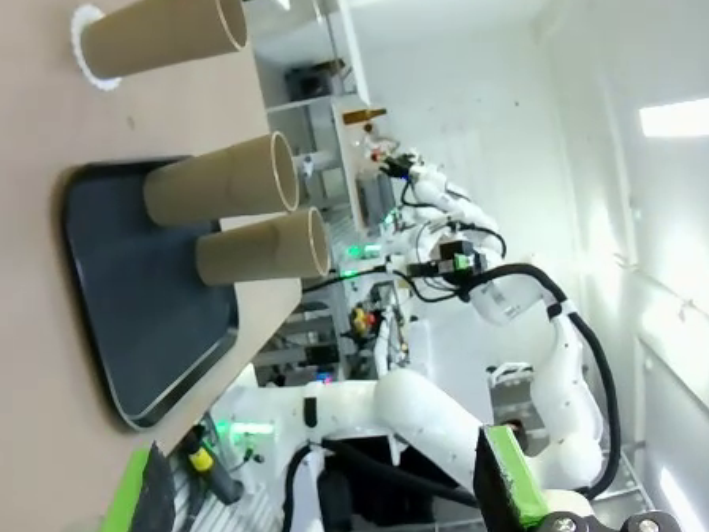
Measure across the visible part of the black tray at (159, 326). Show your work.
True size ~ 26.0 cm
Edge pixels: (124, 163), (180, 397)
Apparent size = sqrt((180 - 124)**2 + (397 - 163)**2) = 241 px
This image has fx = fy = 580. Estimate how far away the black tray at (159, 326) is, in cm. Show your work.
Distance from the camera = focal length * true size / apparent size = 580 * 26.0 / 241 = 62.6 cm
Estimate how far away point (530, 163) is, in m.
5.06
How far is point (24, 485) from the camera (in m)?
0.37
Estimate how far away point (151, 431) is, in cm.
54.9
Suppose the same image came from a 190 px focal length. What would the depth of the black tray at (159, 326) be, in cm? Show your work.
Distance from the camera = focal length * true size / apparent size = 190 * 26.0 / 241 = 20.5 cm
